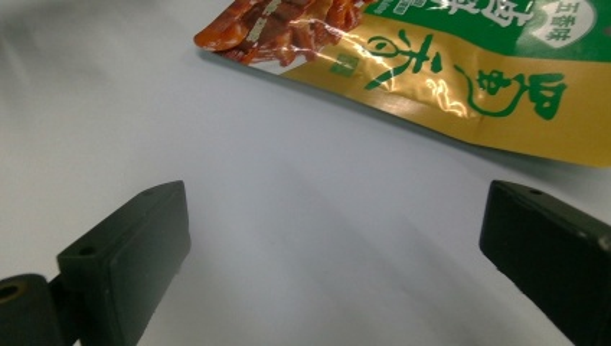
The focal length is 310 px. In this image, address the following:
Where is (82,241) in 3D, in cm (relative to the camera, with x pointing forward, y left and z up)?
(6.2, 4.4, -1.4)

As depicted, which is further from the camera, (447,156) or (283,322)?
(447,156)

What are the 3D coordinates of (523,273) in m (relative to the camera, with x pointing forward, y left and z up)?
(0.076, -0.054, -0.024)

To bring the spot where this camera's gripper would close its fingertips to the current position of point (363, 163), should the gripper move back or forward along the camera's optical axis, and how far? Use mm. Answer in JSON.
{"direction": "forward", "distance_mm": 34}

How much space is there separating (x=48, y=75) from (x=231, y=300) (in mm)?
218

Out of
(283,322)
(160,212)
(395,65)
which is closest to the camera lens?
(160,212)

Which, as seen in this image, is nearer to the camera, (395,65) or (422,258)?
(422,258)

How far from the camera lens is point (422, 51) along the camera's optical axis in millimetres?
164

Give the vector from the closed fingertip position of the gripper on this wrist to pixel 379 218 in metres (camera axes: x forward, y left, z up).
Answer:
(0.021, -0.023, -0.011)

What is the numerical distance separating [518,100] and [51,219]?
237mm

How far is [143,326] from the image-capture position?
70 millimetres

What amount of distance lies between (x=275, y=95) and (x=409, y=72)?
72mm

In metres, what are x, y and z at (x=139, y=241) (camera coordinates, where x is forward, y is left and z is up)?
(0.069, 0.036, -0.015)

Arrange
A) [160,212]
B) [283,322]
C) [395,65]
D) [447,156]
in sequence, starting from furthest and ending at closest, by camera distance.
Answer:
[395,65] → [447,156] → [283,322] → [160,212]

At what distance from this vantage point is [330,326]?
117 millimetres

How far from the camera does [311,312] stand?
120mm

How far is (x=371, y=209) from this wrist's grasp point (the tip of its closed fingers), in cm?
3.2

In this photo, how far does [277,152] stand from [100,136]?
0.111 metres

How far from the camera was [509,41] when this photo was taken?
6.29 inches

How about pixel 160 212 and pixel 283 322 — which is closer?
pixel 160 212

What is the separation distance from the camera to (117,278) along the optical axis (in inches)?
2.40

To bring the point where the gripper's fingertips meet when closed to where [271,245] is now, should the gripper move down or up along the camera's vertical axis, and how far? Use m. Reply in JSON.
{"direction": "down", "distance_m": 0.023}

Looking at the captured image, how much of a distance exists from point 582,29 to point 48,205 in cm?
28.8

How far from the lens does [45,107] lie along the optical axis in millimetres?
205

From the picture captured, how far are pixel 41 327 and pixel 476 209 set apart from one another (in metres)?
0.139

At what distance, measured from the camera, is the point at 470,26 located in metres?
0.167

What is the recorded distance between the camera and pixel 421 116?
15.1cm
